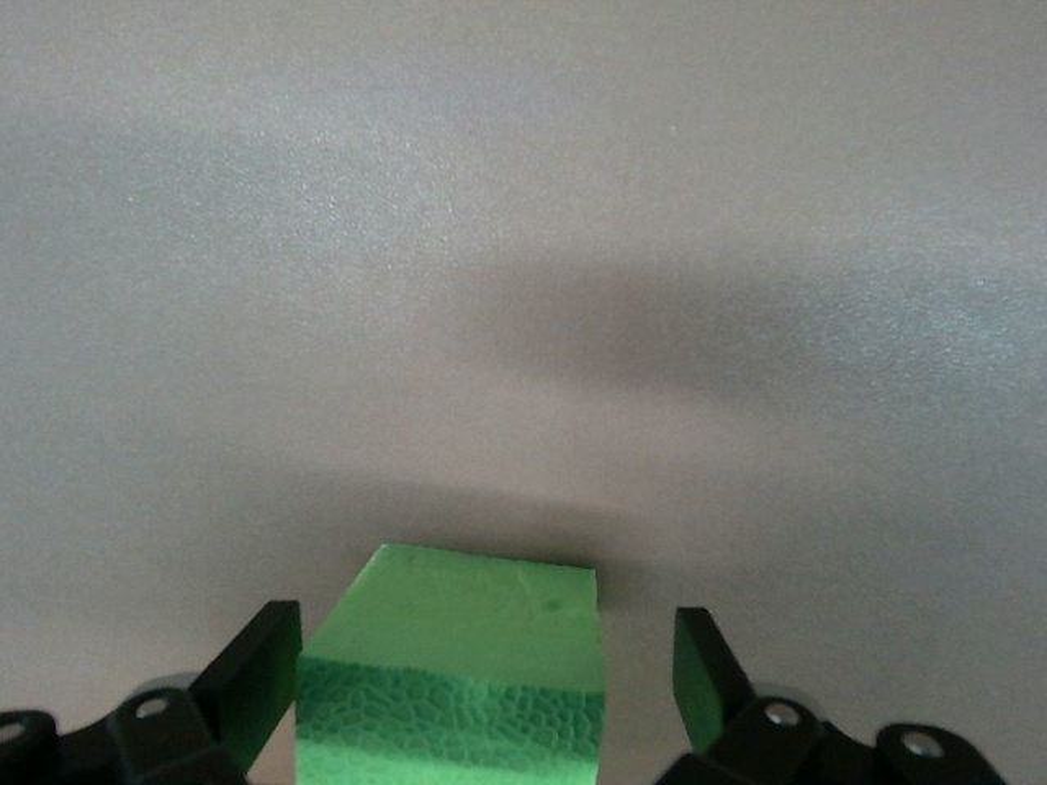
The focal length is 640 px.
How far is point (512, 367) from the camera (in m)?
0.167
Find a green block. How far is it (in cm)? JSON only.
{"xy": [452, 669], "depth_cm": 12.3}
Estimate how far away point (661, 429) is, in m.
0.167
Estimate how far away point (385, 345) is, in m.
0.168
